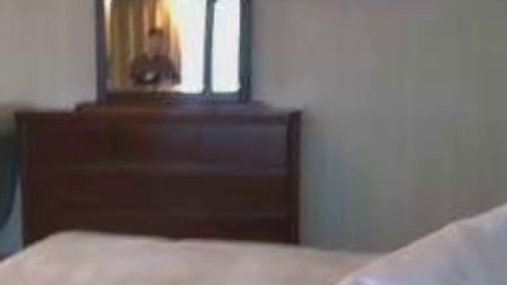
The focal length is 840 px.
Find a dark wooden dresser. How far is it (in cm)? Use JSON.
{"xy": [134, 169], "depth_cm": 323.4}
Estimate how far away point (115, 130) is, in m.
3.22
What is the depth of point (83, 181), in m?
3.26
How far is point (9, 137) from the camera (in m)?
3.27
